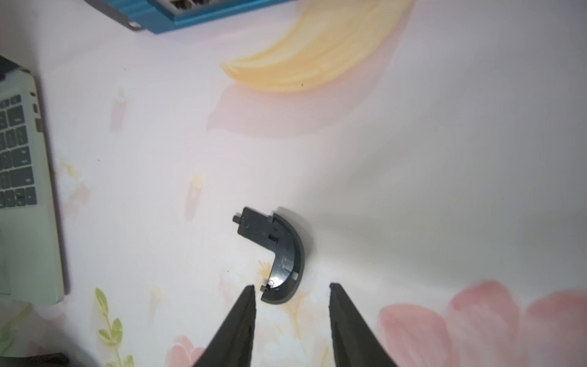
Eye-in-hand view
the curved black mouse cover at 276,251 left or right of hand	left
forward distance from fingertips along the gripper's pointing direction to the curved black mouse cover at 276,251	41 mm
